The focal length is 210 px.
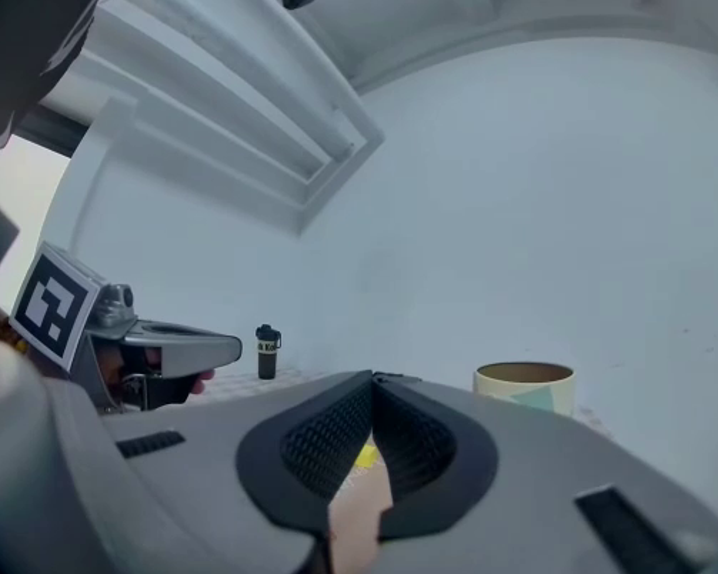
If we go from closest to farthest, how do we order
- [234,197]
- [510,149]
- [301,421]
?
[301,421]
[510,149]
[234,197]

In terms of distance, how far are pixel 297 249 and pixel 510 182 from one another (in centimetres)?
101.6

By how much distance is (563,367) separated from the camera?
288 millimetres

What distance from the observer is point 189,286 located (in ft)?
2.44

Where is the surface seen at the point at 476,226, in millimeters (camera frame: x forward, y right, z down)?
(642, 391, -199)

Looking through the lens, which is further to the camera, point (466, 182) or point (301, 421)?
point (466, 182)

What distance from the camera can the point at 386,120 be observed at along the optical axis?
91.9 cm

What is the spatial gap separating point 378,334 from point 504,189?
68.8 centimetres

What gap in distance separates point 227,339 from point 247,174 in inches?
41.48

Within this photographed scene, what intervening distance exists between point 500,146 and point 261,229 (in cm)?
110.3

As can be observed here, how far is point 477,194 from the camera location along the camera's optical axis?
646 mm

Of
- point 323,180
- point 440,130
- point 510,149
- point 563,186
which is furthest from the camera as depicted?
point 323,180

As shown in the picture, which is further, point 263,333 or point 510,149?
point 263,333

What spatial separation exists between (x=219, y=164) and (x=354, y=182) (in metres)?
0.65

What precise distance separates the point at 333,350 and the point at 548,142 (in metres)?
1.18

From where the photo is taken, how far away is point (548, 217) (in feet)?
1.68

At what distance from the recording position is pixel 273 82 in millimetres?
615

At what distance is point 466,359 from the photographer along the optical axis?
2.019 ft

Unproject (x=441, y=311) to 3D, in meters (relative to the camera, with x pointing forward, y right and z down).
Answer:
(0.678, 0.270, 0.085)

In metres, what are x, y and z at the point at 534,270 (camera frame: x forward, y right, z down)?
(0.529, 0.523, -0.040)

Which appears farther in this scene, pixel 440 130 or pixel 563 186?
pixel 440 130

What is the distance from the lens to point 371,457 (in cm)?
36.0

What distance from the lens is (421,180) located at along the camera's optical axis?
2.537 feet
